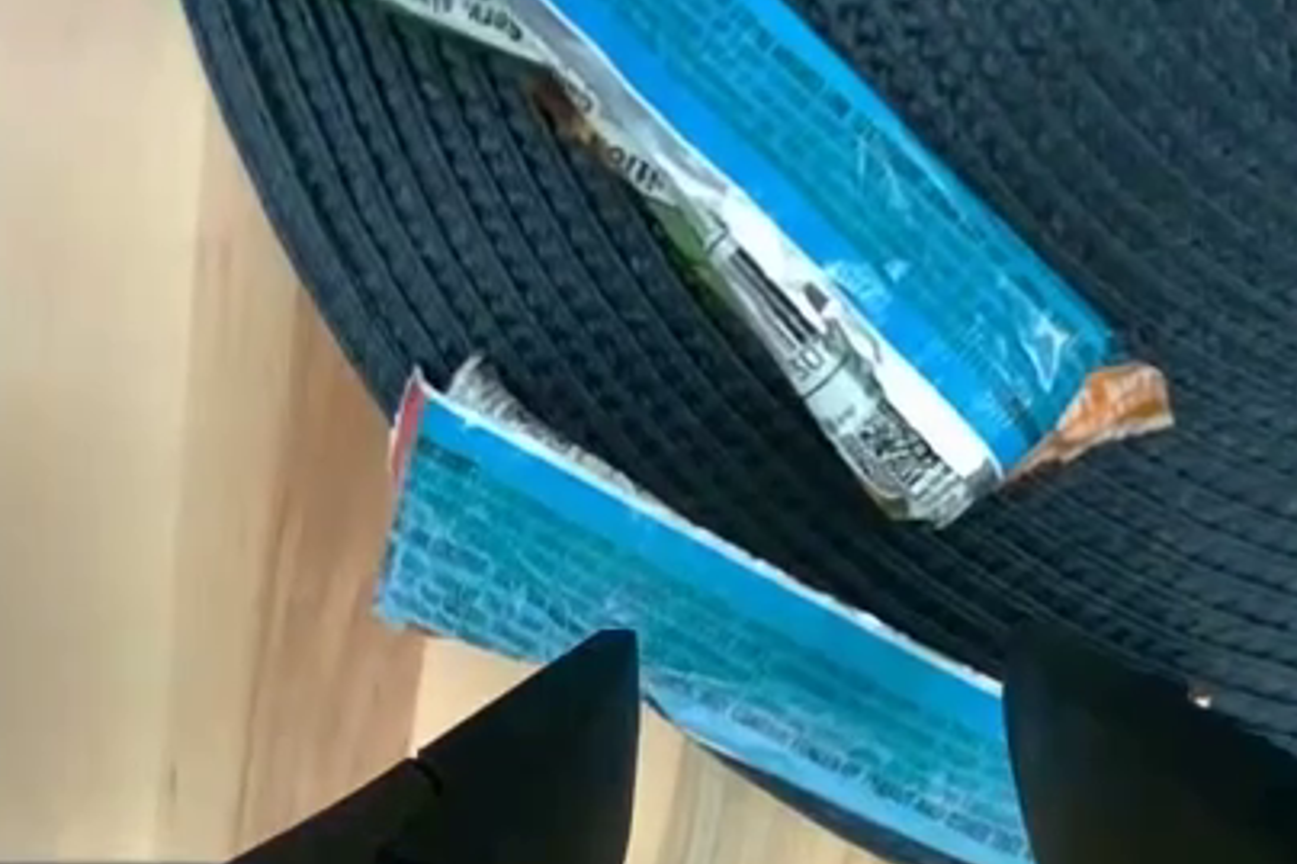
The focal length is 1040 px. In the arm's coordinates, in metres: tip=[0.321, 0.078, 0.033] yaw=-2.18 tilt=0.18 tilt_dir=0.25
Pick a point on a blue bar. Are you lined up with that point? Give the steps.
Blue bar: pixel (662, 650)
Going straight down, the gripper lands at: (846, 559)
Error right in the picture: about -0.023 m
Error up in the picture: about -0.009 m
Picture right, in the arm's axes = (cos(yaw), sin(yaw)) = (cos(-2.18), sin(-2.18)) = (-0.572, -0.820)
Picture up, in the arm's axes = (-sin(yaw), cos(yaw)) = (0.820, -0.572)
Move = error right * picture right + error up * picture up = -0.023 * (-0.572, -0.820) + (-0.009) * (0.820, -0.572) = (0.006, 0.024) m
New position = tip + move = (0.321, 0.078) + (0.006, 0.024) = (0.327, 0.102) m
Distance to move = sqrt(0.006^2 + 0.024^2) = 0.025 m
Lined up (within 0.02 m)? 0.025 >= 0.02, so no
